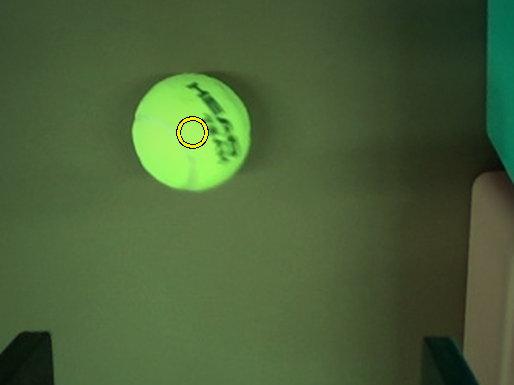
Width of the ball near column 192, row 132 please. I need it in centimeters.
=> 6.5 cm
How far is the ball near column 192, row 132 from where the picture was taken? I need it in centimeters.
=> 32.8 cm
